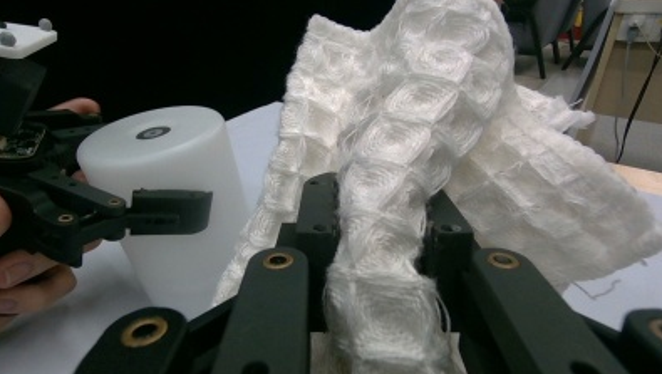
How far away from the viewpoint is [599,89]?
1.323 meters

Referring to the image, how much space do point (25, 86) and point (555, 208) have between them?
0.226 m

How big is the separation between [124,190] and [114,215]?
0.077ft

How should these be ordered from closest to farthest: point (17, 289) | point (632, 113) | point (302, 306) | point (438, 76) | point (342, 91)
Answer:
point (302, 306)
point (438, 76)
point (342, 91)
point (17, 289)
point (632, 113)

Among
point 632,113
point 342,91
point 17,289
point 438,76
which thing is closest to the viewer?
point 438,76

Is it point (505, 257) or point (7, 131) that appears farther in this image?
point (7, 131)

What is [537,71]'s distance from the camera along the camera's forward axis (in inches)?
120.19

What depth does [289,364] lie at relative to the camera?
0.052m

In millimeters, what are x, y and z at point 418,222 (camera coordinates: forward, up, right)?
(87, -8, 21)

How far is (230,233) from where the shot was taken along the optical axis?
0.782 feet

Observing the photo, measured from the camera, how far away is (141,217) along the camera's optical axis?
7.26 inches

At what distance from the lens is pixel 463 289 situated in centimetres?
7.9

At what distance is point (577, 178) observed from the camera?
0.343 feet

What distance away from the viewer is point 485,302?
0.068 meters

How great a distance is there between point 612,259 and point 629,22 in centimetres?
151.2

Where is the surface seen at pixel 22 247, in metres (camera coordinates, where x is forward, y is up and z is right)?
(0.187, -0.031, -0.156)

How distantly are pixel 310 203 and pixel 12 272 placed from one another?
0.635 ft

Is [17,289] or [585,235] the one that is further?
[17,289]

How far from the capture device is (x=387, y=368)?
0.257 feet

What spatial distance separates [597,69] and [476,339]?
5.300ft

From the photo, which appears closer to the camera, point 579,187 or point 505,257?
point 505,257

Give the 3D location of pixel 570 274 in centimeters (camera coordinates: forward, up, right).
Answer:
(12.0, -2.9, 8.1)

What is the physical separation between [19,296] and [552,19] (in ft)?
12.022
